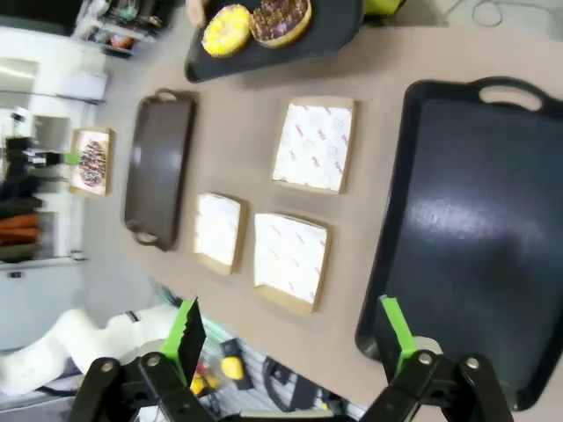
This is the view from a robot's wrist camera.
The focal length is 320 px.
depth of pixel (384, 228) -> The depth of pixel (384, 228) is 16.0 in.
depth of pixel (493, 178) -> The depth of pixel (493, 178) is 13.2 in.
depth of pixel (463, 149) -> The depth of pixel (463, 149) is 14.1 in.
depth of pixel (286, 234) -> The depth of pixel (286, 234) is 20.4 in.
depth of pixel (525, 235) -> The depth of pixel (525, 235) is 12.2 in.
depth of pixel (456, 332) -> The depth of pixel (456, 332) is 14.4 in.
